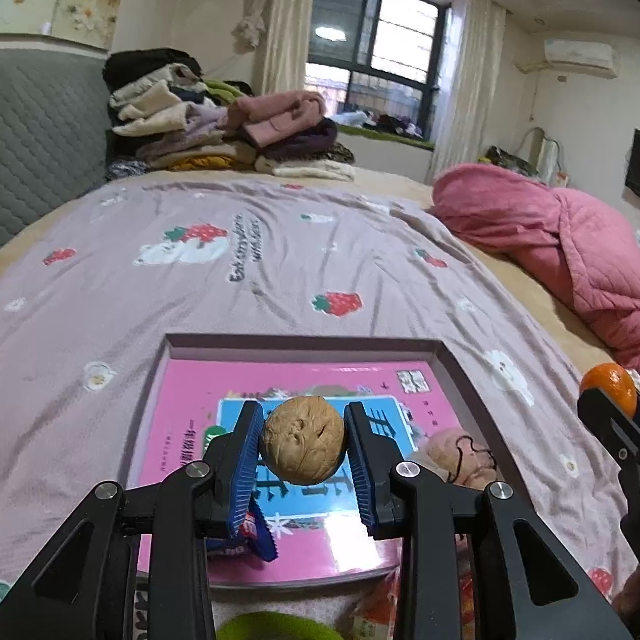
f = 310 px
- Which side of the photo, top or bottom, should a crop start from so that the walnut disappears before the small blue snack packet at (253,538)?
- top
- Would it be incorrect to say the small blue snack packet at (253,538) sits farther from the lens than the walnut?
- no
